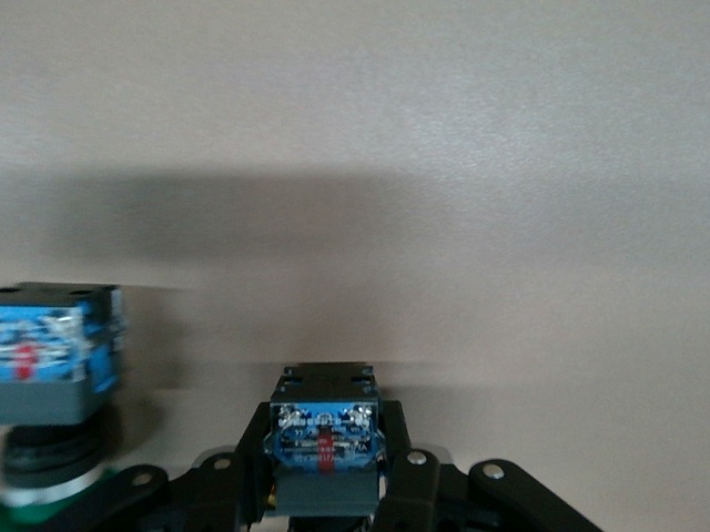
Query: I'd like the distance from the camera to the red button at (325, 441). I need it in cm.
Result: 13.1 cm.
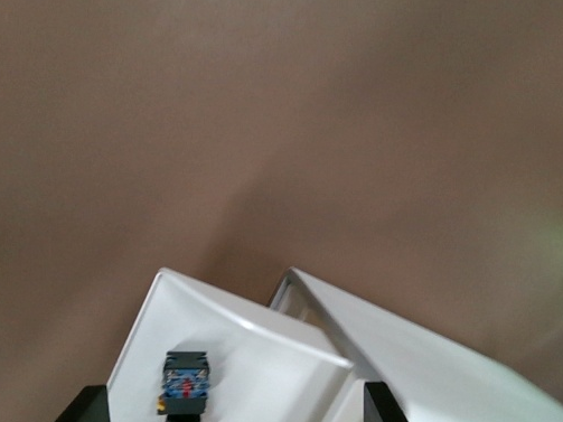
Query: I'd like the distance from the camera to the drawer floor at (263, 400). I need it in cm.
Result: 35.2 cm.
